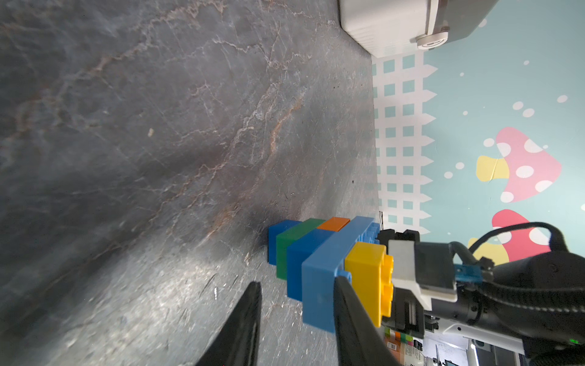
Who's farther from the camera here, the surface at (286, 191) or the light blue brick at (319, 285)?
The surface at (286, 191), by depth.
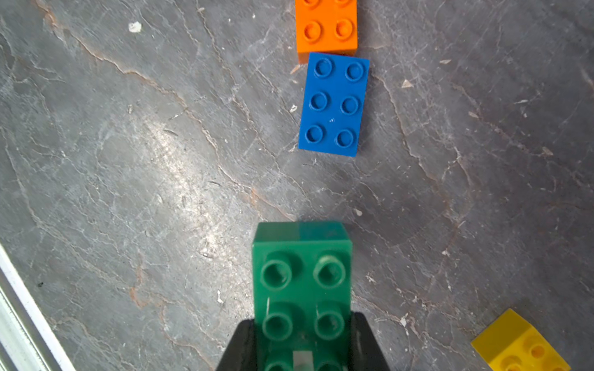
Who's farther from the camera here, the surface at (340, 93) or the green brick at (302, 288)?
The surface at (340, 93), by depth.
